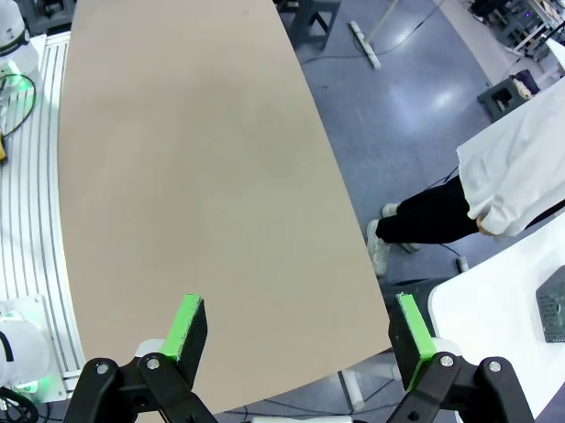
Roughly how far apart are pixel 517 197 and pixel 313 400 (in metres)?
1.237

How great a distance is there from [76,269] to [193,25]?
0.665 m

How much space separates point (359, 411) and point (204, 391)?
1.245 m

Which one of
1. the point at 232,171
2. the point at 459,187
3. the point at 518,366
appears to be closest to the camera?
the point at 232,171

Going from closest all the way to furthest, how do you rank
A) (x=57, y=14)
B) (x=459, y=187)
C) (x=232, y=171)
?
(x=232, y=171), (x=459, y=187), (x=57, y=14)

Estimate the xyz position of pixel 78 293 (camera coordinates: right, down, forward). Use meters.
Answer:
(-0.367, 0.145, 0.506)

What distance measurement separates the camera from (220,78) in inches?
28.91

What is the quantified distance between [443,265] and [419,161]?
0.696 metres

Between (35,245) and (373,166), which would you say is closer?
(35,245)

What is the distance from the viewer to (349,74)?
2131 millimetres

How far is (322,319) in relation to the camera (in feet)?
2.036

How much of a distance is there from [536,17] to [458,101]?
2928 millimetres

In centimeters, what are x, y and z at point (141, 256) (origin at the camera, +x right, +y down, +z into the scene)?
(-25.6, 8.1, 56.3)

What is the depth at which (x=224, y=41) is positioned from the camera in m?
0.777

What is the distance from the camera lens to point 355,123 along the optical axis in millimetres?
1985

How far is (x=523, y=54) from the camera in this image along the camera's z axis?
3.368m

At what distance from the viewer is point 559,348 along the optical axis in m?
0.803

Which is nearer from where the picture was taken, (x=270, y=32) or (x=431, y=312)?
(x=431, y=312)

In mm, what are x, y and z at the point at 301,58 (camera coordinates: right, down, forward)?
(122, -1024, 2055)

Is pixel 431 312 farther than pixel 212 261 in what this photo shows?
Yes

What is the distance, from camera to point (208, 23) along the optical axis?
0.786m

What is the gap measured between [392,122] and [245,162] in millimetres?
1696

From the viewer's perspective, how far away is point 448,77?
2522 mm
